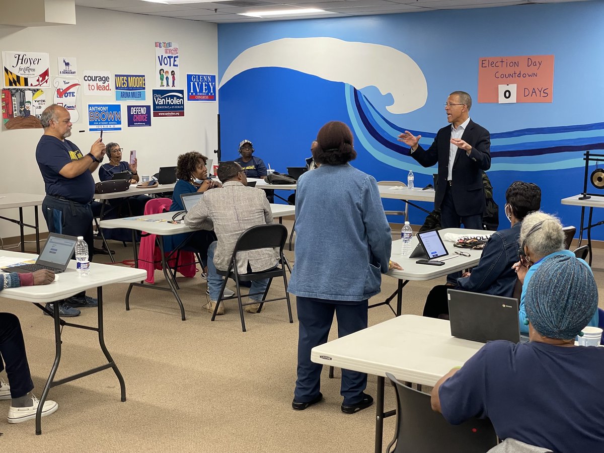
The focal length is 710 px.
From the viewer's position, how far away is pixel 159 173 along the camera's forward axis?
8617 mm

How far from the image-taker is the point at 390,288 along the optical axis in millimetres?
6609

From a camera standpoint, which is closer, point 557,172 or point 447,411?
point 447,411

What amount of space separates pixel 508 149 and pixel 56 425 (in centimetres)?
689

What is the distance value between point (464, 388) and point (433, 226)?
5.93m

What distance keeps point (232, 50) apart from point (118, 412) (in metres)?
8.24

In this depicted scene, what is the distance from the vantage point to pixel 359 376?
371 centimetres

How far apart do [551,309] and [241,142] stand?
9.17 meters

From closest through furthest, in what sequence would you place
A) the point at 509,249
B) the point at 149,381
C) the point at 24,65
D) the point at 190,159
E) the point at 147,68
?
the point at 509,249
the point at 149,381
the point at 190,159
the point at 24,65
the point at 147,68

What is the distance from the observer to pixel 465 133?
598cm

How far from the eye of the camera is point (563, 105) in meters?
8.57

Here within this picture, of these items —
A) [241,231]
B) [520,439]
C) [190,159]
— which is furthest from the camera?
[190,159]

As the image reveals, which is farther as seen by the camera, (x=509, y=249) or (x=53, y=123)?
(x=53, y=123)

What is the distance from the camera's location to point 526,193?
3594 millimetres

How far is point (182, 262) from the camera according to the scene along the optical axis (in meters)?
6.96

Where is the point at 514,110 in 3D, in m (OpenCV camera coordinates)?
(2.67, -1.45, 8.89)

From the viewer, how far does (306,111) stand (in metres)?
10.5

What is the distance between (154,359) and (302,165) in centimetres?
631

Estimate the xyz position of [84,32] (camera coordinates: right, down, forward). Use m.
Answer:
(-2.79, -2.48, 9.09)

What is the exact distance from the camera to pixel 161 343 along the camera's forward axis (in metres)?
4.96

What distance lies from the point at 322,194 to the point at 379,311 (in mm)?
2506

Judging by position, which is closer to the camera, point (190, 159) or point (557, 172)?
point (190, 159)

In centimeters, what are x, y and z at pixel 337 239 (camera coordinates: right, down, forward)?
(18, 7, 349)
